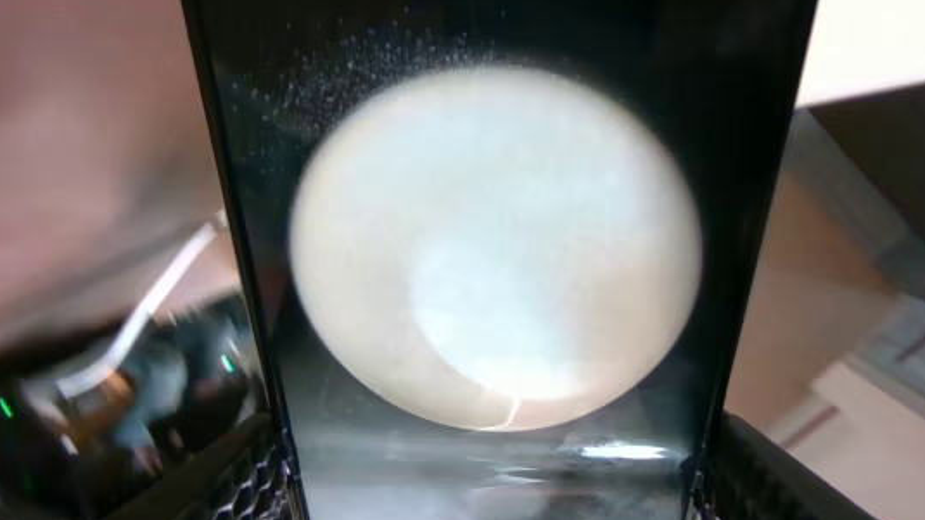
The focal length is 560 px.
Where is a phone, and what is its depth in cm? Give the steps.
Position in the image: (495, 266)
Opposite edges: (237, 247), (758, 247)
Span in the image = 758 - 237 = 521 px
True span ≈ 7.2 cm
Distance from the camera = focal length * true span / span in the image = 560 * 7.2 / 521 = 7.7 cm
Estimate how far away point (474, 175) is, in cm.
7.2
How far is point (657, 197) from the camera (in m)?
0.073
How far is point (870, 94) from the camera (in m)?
0.562
